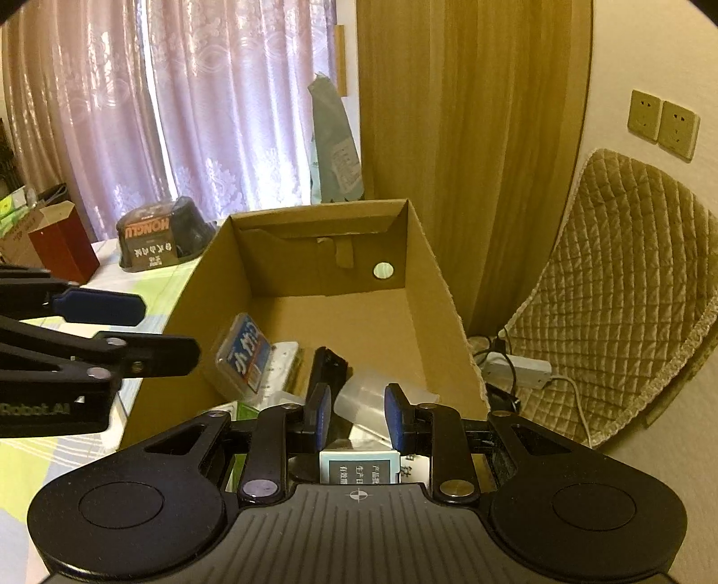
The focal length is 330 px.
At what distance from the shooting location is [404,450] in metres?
0.10

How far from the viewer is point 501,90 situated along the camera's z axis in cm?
50.2

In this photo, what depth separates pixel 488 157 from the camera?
0.60 metres

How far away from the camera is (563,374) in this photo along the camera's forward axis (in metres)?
0.62

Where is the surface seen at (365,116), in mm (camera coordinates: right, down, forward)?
(12, -353, 536)

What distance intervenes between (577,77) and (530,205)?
1.100 ft

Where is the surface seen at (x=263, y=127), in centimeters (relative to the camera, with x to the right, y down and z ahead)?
(-40.3, -77.9, 123.3)

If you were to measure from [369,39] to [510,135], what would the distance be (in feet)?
1.10

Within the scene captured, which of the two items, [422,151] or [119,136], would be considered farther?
[119,136]

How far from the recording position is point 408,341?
37.5 cm

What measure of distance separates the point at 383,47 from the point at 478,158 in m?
0.29

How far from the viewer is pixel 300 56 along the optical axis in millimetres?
1030

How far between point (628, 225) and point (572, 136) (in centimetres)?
27.3

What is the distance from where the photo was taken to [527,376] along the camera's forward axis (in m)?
0.66

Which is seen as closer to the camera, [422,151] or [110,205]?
[422,151]

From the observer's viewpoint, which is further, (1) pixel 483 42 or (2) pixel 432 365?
(1) pixel 483 42

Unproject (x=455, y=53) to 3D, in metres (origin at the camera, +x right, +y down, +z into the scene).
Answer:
(0.174, -0.462, 0.454)

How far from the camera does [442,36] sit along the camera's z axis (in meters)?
0.43

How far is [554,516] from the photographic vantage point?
4.3 cm

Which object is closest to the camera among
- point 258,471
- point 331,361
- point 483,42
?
point 258,471

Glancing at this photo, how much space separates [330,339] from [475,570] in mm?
351

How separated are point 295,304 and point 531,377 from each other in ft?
1.76

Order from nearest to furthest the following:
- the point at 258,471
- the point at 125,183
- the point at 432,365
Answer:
the point at 258,471 → the point at 432,365 → the point at 125,183
